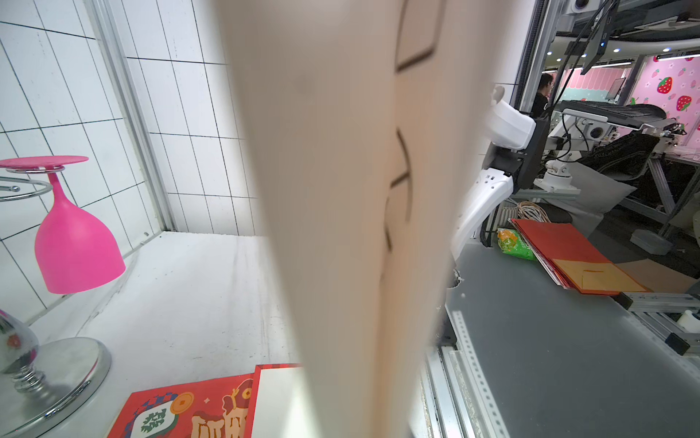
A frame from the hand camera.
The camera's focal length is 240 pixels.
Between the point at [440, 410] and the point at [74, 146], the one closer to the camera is the point at [440, 410].
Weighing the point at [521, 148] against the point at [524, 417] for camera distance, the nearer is the point at [524, 417].
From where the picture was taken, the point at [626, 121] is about 46.6 cm away.
